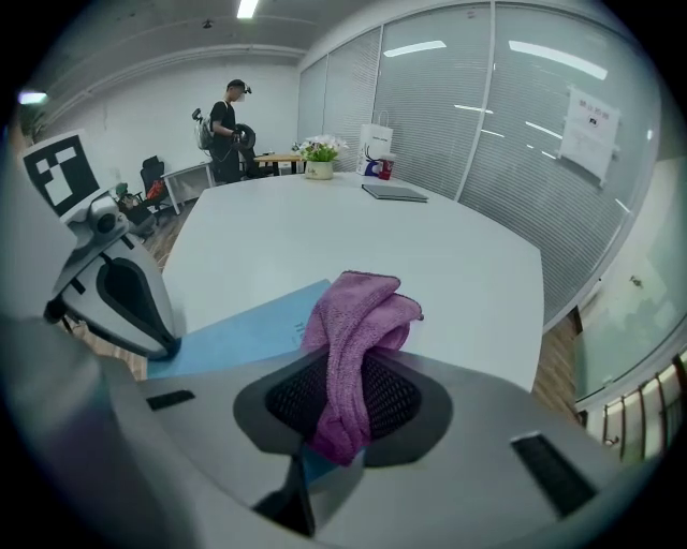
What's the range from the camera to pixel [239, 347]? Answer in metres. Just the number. 0.119
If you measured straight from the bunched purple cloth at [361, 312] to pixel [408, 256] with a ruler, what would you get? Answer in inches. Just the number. 7.1
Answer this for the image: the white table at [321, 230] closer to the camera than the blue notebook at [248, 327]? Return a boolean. False
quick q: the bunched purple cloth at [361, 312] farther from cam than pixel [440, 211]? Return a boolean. False
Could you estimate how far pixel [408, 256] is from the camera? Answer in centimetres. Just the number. 25.3
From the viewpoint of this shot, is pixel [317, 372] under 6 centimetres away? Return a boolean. False
